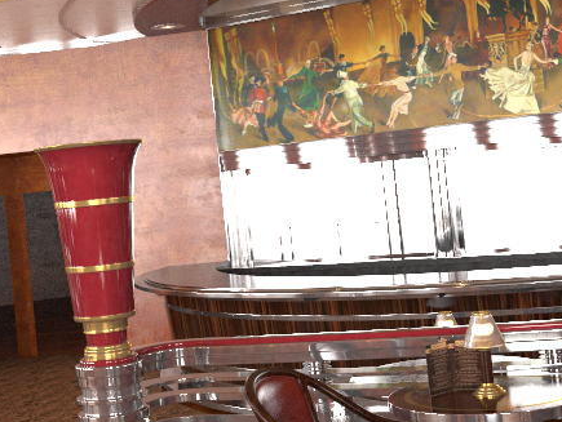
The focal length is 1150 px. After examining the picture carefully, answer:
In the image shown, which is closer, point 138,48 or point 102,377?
point 102,377

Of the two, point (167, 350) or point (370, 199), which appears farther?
point (370, 199)

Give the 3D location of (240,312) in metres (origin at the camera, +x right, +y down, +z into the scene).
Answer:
(-0.32, 0.80, 9.11)

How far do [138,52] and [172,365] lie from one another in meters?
8.55

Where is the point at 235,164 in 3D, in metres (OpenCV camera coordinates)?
(-0.48, -0.50, 12.20)

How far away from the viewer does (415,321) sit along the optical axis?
811 cm

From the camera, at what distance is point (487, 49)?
1075 centimetres

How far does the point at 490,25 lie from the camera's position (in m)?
10.7

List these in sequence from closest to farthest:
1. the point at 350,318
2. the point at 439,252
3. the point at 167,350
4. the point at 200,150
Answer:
1. the point at 167,350
2. the point at 350,318
3. the point at 439,252
4. the point at 200,150

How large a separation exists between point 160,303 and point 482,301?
5321 millimetres

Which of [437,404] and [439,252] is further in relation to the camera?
[439,252]

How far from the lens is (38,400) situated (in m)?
10.8

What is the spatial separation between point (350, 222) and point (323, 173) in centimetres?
59

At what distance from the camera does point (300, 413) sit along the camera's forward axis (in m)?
3.88

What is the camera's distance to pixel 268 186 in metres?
12.3

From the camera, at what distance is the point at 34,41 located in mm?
12273

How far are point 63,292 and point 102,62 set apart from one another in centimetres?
1131

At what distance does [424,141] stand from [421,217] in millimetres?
806

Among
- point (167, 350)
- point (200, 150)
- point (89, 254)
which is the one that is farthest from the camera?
point (200, 150)

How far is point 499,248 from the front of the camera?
1104 cm

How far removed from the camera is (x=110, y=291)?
3955 mm

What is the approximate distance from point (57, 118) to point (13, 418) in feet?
13.0

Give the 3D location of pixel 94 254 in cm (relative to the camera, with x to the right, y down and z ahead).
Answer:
(-64, 15, 393)
